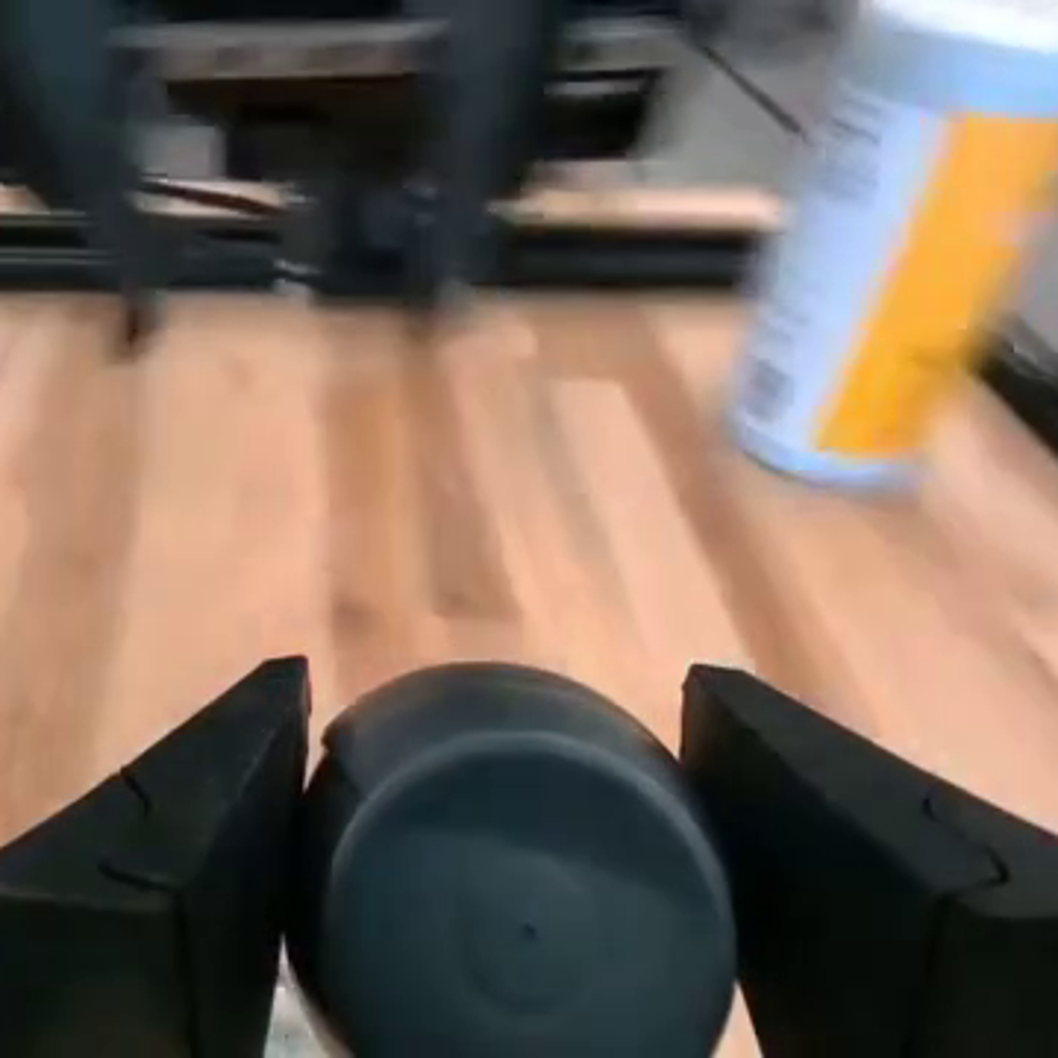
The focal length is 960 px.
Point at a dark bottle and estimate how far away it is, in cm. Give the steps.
Pixel: (509, 839)
Edge pixels: (295, 861), (718, 861)
Size in the image = 718 - 295 = 423 px
True size ~ 3.4 cm
Depth = focal length * true size / size in the image = 960 * 3.4 / 423 = 7.7 cm
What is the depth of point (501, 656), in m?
0.40
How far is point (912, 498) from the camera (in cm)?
49.2
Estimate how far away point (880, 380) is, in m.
0.45
